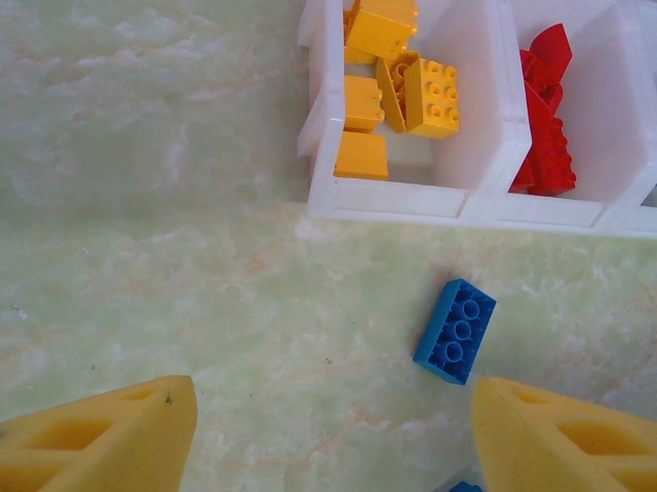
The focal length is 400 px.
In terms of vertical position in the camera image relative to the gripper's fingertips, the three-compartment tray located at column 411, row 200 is further up.
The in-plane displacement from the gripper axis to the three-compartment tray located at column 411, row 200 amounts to 49 mm right and 29 mm down.
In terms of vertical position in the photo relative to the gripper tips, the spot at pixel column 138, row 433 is further down.
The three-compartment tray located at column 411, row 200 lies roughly 182 mm from the fingertips.
